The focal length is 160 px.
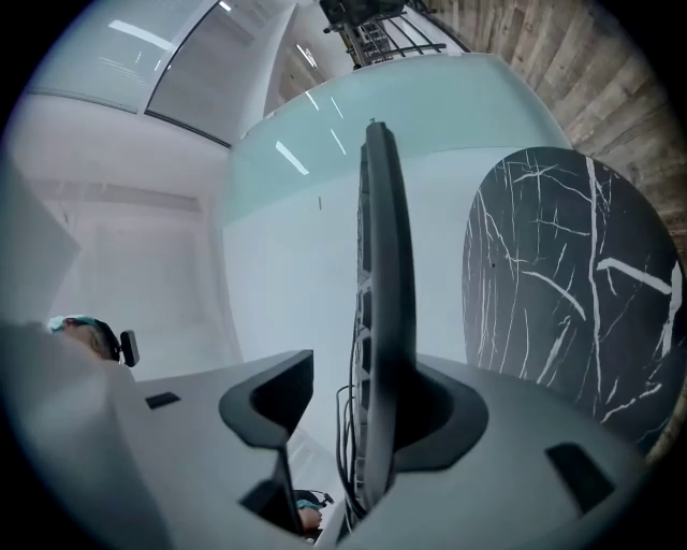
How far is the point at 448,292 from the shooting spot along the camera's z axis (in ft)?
2.213

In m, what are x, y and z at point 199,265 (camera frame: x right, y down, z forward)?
(-1.944, -0.091, 1.699)

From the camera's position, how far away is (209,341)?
1.689m

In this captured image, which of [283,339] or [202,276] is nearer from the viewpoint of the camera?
[283,339]

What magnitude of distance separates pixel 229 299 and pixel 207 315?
0.924 meters

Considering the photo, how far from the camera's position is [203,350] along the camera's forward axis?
158.5 centimetres

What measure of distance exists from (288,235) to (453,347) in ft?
3.684

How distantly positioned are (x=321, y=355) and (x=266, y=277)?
0.652 m

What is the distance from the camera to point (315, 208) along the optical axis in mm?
891

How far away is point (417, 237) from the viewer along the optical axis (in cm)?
70.3

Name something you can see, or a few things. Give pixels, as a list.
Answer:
- keyboard (380,312)

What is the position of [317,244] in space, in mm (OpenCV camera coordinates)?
(-170, -163, 912)

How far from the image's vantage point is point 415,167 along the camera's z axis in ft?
2.121

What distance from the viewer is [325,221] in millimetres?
877

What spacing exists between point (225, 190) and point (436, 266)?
1723mm

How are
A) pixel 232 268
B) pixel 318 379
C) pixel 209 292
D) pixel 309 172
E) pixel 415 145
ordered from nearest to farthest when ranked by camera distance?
1. pixel 415 145
2. pixel 309 172
3. pixel 318 379
4. pixel 232 268
5. pixel 209 292

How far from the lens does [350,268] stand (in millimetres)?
856

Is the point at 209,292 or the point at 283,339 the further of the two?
the point at 209,292
